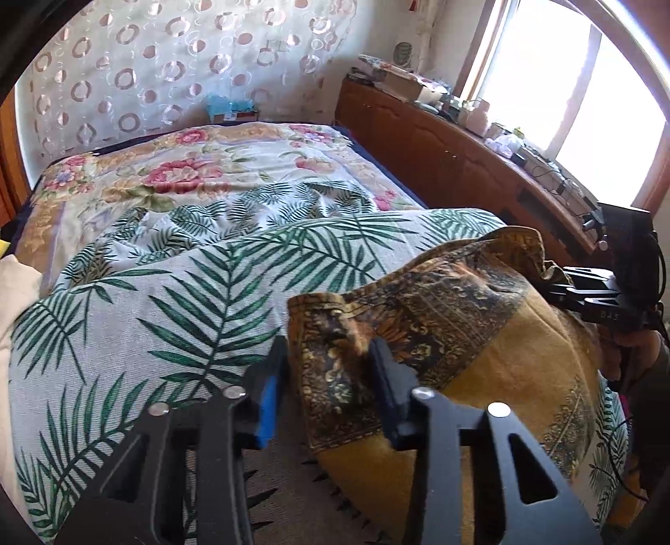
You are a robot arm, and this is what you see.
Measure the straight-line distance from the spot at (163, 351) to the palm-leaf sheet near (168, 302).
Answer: Looks like 3.0 cm.
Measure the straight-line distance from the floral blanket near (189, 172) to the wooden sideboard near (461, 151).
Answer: Looks like 124.4 cm.
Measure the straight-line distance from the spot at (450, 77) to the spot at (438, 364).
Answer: Looks like 201.0 cm.
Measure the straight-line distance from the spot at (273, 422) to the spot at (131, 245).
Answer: Looks like 50.9 cm.
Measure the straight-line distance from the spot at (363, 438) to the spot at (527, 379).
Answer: Looks like 8.7 cm.
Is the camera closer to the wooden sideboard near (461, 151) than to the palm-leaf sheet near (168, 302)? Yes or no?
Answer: No.
